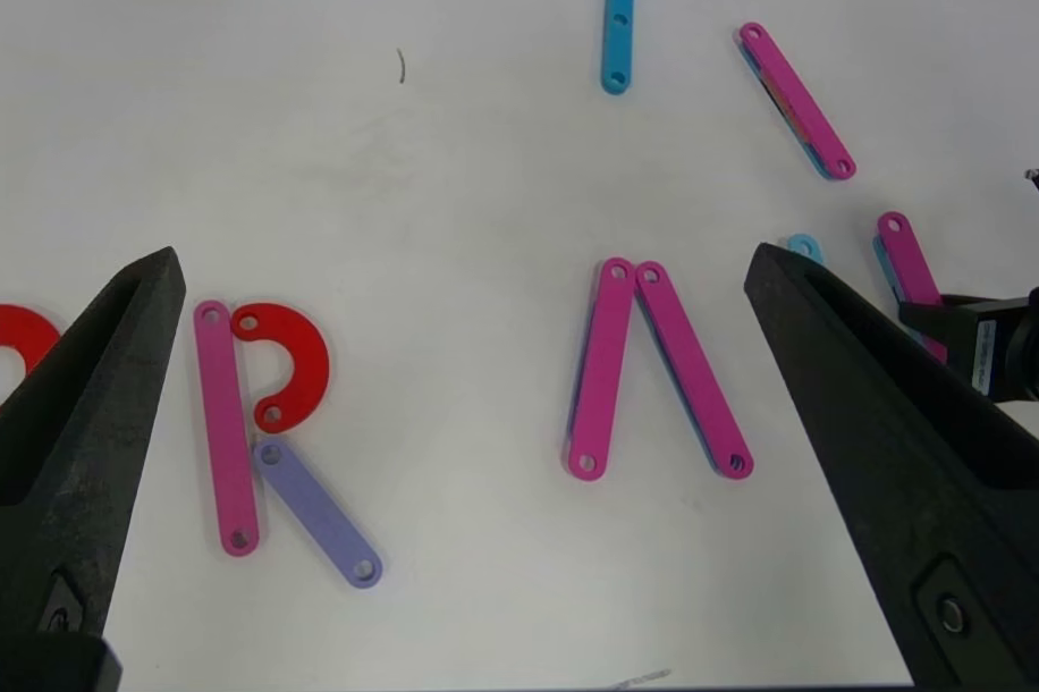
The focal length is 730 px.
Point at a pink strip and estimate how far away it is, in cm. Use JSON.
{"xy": [687, 360], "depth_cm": 41.3}
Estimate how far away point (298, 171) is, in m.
0.434
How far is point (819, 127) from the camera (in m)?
0.499
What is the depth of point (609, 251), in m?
0.448
